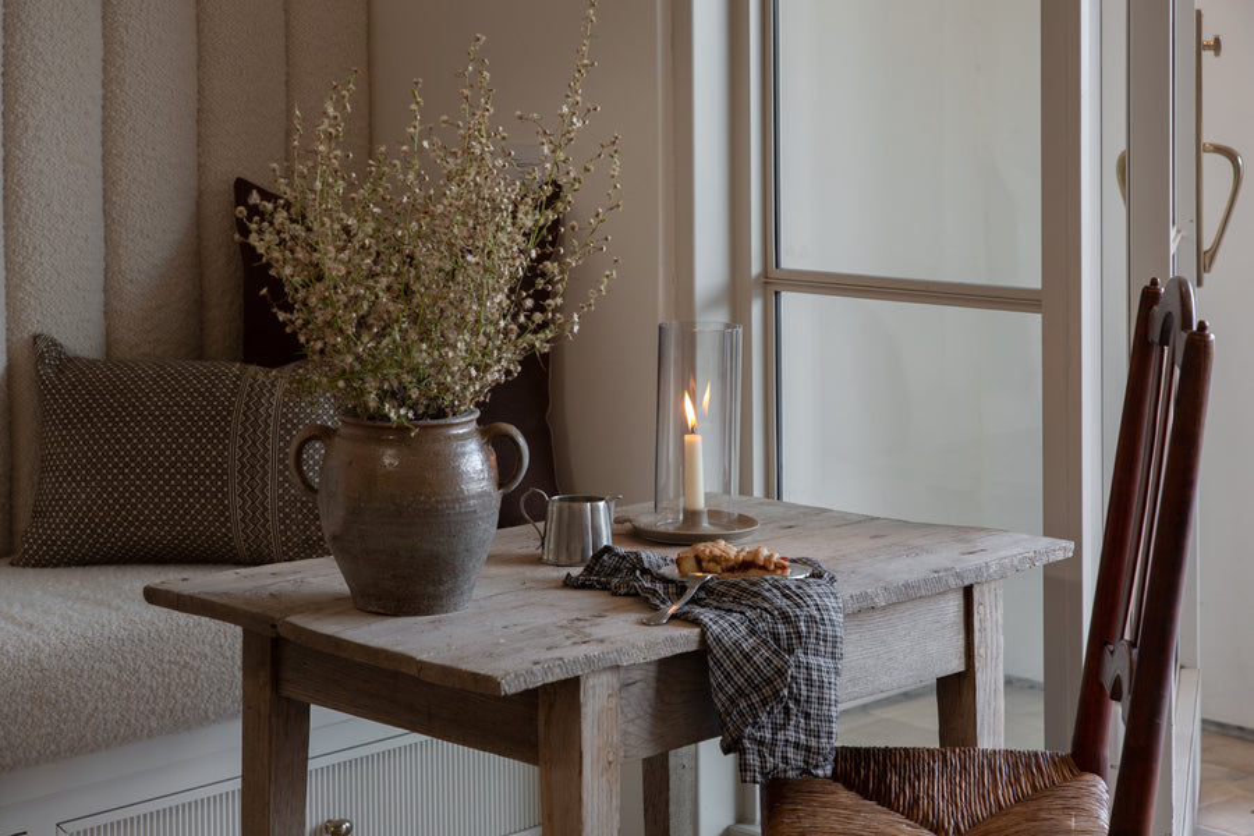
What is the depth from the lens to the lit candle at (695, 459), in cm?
349.7
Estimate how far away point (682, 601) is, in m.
3.177
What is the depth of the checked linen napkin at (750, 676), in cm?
315.8
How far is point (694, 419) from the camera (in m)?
3.528
